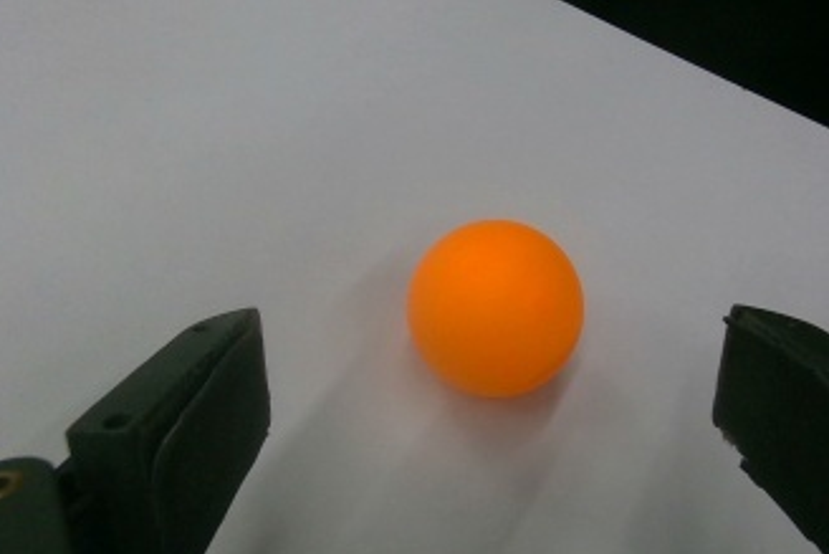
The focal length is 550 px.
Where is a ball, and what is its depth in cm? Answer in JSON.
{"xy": [496, 307], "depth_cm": 11.0}
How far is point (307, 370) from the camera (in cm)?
13.1
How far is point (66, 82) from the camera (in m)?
0.18
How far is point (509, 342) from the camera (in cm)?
11.2
